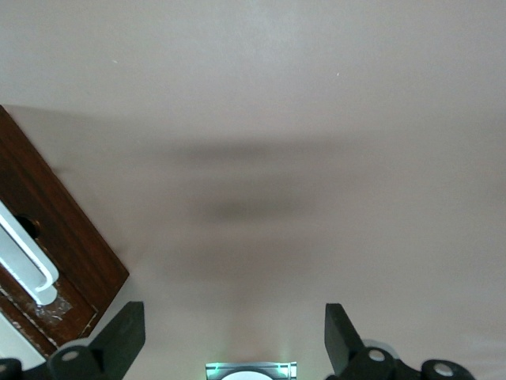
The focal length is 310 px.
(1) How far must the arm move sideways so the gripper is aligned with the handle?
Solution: left by 28.6 cm
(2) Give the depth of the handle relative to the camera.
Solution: approximately 39.0 cm
